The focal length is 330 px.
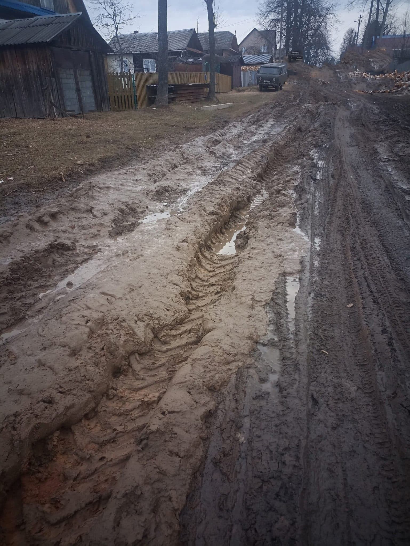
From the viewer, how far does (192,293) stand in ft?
14.5

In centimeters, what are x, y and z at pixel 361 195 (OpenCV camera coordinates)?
(334, -166, 713)

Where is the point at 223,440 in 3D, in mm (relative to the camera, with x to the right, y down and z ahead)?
(142, 1286, 2559)

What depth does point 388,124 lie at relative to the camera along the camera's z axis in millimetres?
13500

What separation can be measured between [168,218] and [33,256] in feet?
7.83

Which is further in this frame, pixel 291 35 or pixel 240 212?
pixel 291 35

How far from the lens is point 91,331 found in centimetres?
344

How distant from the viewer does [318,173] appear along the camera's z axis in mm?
8602

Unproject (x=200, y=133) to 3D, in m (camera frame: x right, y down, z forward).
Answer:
(-0.15, -5.19, 12.38)

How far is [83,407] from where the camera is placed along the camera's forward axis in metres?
2.79

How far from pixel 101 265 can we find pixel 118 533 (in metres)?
3.36

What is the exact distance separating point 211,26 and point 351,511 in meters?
27.4

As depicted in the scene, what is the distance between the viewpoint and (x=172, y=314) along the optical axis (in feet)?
12.8

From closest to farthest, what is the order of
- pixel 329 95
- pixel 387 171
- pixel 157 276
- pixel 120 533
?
1. pixel 120 533
2. pixel 157 276
3. pixel 387 171
4. pixel 329 95

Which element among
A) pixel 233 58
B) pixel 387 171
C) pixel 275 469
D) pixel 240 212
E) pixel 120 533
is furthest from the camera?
pixel 233 58

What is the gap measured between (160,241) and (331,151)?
25.2 ft

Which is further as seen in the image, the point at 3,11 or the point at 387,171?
the point at 3,11

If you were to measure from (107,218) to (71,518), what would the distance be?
4.66 meters

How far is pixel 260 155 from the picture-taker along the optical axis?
9.92 m

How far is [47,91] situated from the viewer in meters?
14.4

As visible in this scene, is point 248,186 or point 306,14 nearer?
point 248,186

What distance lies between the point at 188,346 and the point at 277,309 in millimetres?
1171

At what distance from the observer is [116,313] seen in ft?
12.2
